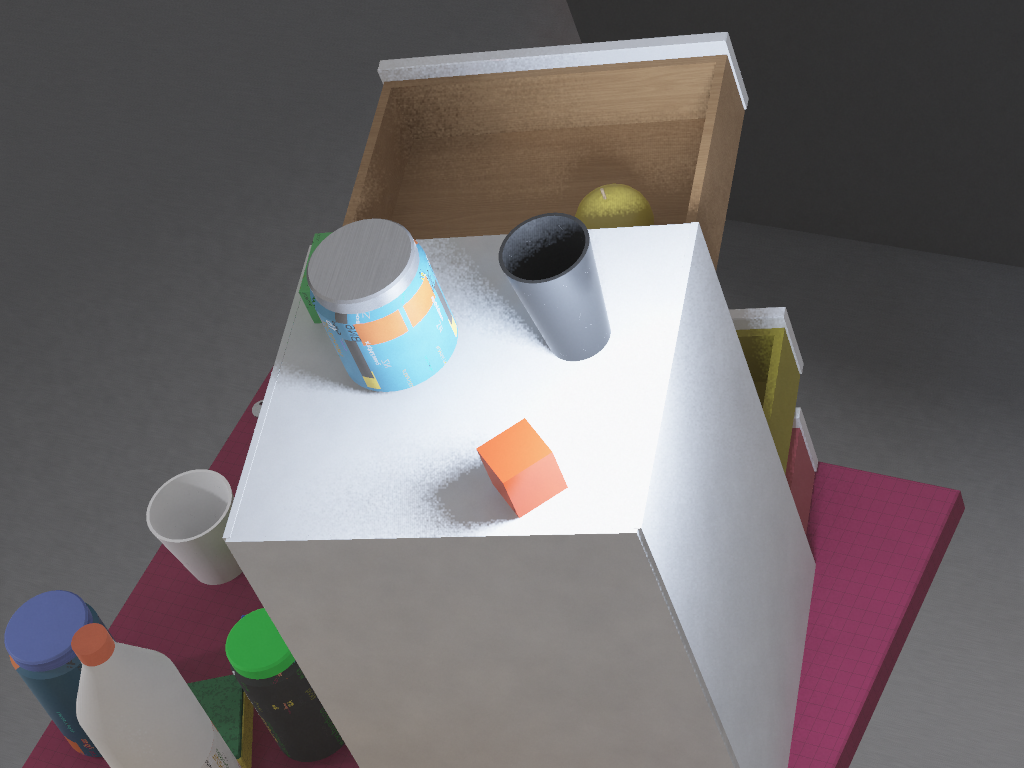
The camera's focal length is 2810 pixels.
How far does the camera sit from the cup at [195, 523] (feet)? Reply in plain English.
8.6 feet, roughly.

please estimate depth for the bottle at [142, 708]
Answer in feet. Reply in plain English.
Roughly 7.2 feet from the viewpoint.

In terms of depth, which comes first from the camera: point [30, 86] or the jar at [381, 305]? Reply in plain English.
The jar at [381, 305].

I need to know which is nearer the camera, point [267, 654] or point [952, 75]. Reply in plain English.
Point [267, 654] sits closer.

How far off is point [804, 402] from whoever took this picture (feet)? Reply in plain English.
11.9 feet.

What's the range from the camera to point [309, 759] (feet)? Reply in plain English.
8.0 feet.

How far back from the lens is point [135, 662] (feet)? Reply in plain English.
7.2 feet from the camera.

